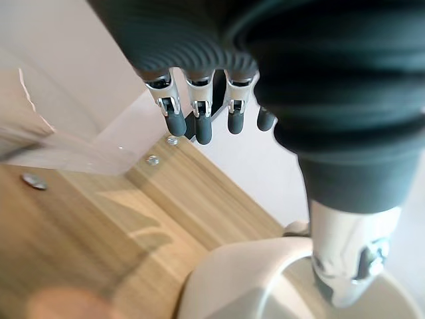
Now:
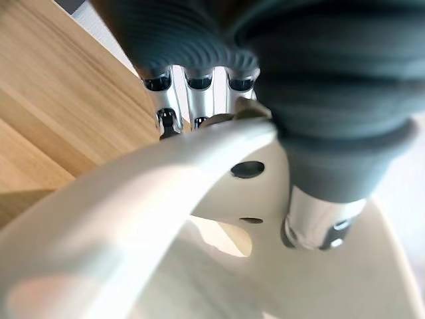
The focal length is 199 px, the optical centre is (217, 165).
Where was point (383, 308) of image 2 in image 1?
out of view
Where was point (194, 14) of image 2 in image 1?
on the gripper
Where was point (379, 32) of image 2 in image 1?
on the gripper
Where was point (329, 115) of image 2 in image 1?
on the gripper
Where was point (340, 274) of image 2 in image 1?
out of view
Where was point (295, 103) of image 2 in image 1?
on the gripper
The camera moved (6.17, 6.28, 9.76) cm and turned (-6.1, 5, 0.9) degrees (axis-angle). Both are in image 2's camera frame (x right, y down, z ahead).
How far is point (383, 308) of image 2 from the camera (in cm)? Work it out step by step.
Same point in image 1: out of view, so can't triangulate
Depth ≈ 9.2 cm
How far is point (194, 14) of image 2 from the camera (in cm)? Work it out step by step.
Same point in image 1: it moves with the camera, so can't triangulate
Depth ≈ 5.0 cm
